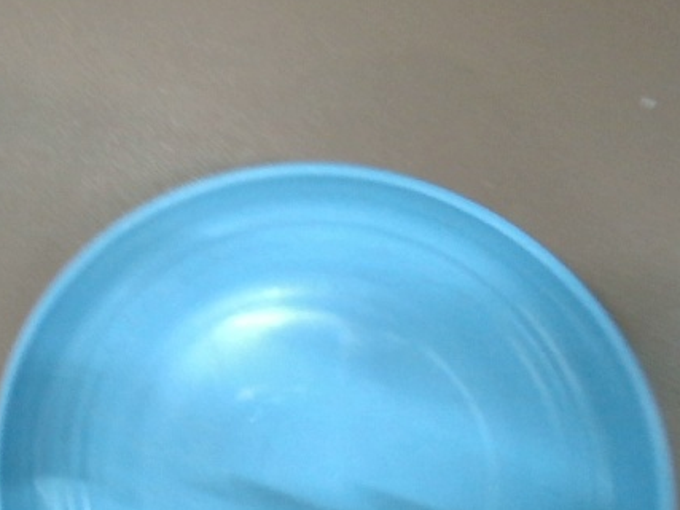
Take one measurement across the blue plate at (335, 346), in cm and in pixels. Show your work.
True size ≈ 18.6 cm
Edges: (10, 361), (669, 464)
Size in pixels = √((669 - 10)² + (464 - 361)²) = 667 px
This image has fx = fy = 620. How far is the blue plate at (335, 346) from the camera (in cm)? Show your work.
Distance = focal length × true size / size in pixels = 620 × 18.6 / 667 = 17.3 cm
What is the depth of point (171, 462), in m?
0.206
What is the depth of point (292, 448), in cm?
19.8
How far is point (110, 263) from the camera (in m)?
0.183
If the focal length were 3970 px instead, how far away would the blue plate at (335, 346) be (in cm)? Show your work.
Distance = focal length × true size / size in pixels = 3970 × 18.6 / 667 = 110.7 cm
